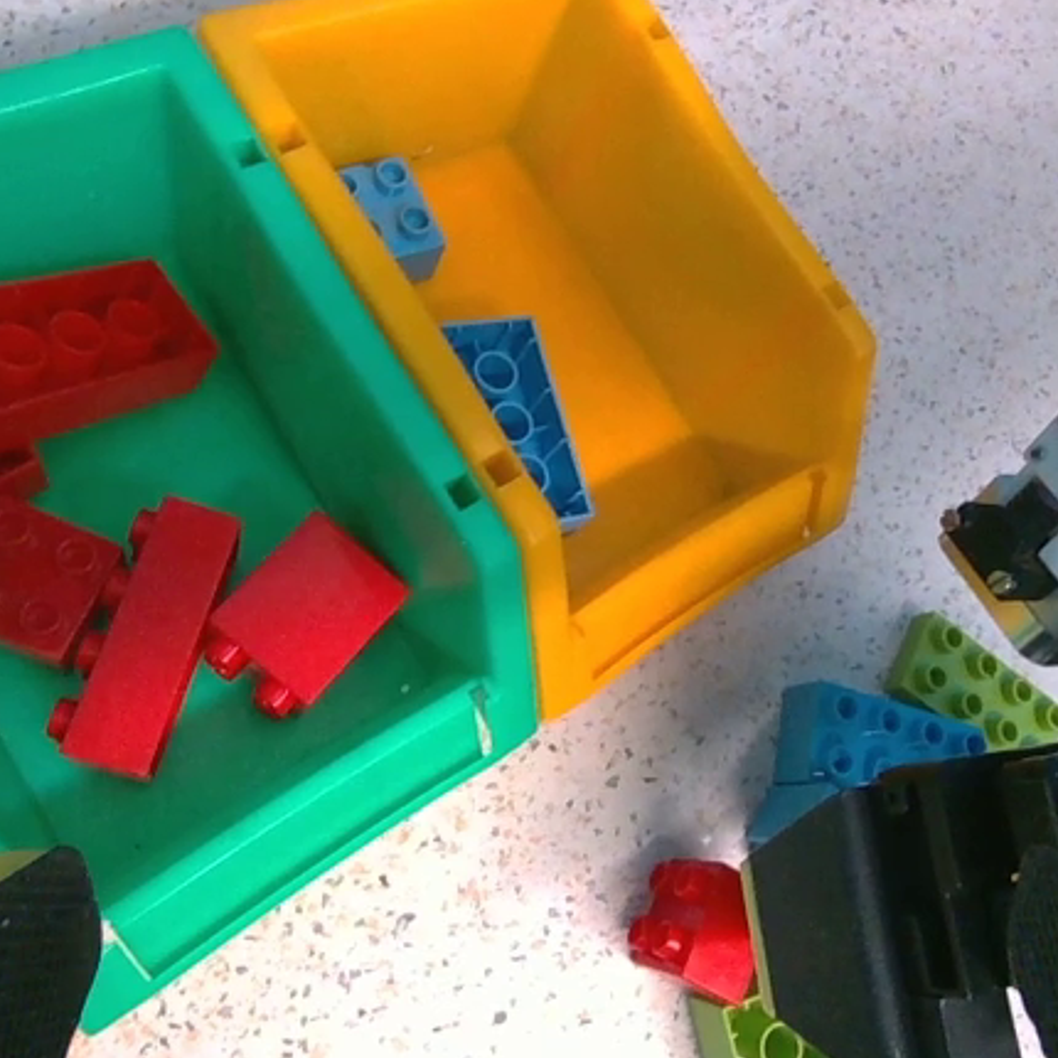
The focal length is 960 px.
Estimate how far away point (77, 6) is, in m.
0.288
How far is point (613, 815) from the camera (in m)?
0.280
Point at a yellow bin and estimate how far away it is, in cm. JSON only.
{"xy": [599, 200], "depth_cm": 30.2}
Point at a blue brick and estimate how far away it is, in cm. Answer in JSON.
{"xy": [385, 188], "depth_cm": 28.0}
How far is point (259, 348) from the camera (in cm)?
24.7
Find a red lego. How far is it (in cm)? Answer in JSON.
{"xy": [313, 604], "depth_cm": 23.1}
